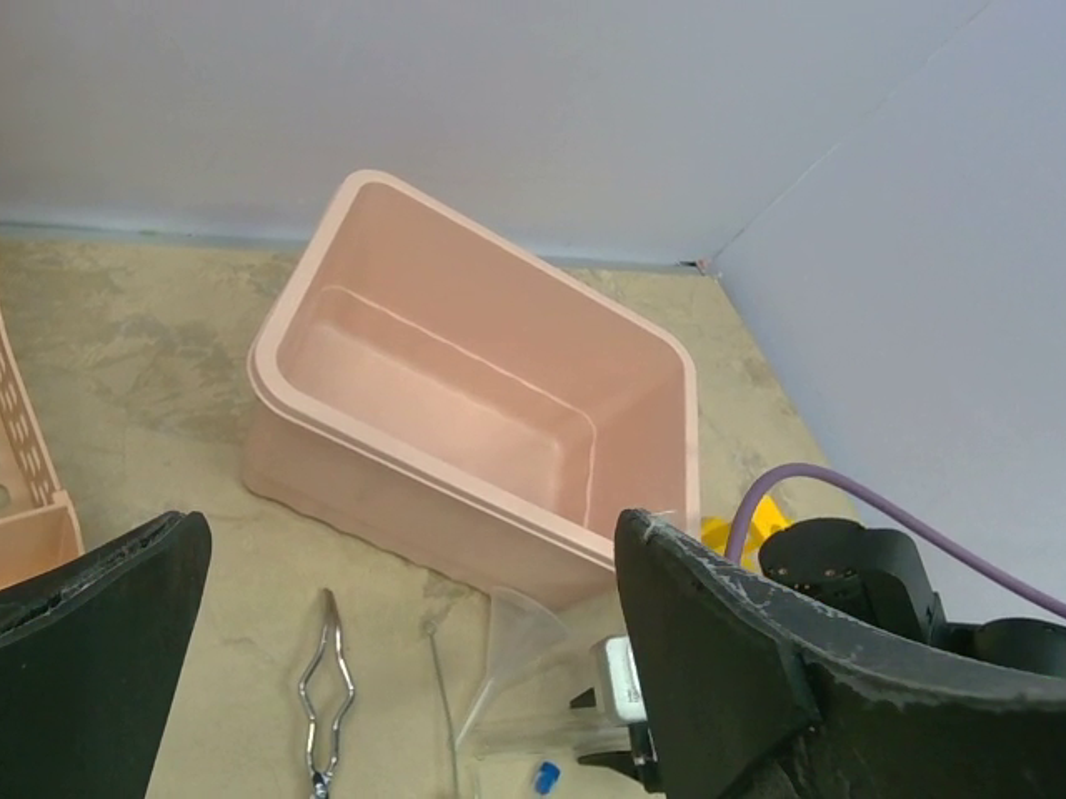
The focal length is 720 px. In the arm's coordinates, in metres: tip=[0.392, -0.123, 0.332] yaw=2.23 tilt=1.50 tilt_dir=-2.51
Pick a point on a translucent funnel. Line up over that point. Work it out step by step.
Translucent funnel: at (525, 625)
Where the gripper would land: (171, 786)
Offset right in the picture ≈ 0.224 m
Offset up in the picture ≈ 0.125 m
Picture right, in the arm's axes = (cos(yaw), sin(yaw)) = (cos(2.23), sin(2.23)) = (-0.612, 0.790)
Picture up, in the arm's axes = (-sin(yaw), cos(yaw)) = (-0.790, -0.612)
Move = offset right × picture right + offset up × picture up = 0.224 × (-0.612, 0.790) + 0.125 × (-0.790, -0.612) = (-0.236, 0.100) m
Target = tip + move = (0.392, -0.123) + (-0.236, 0.100) = (0.156, -0.023) m
Distance to move = √((-0.236)² + 0.100²) = 0.256 m
Lined up before moving (within 0.02 m)? 0.256 ≥ 0.02, so no
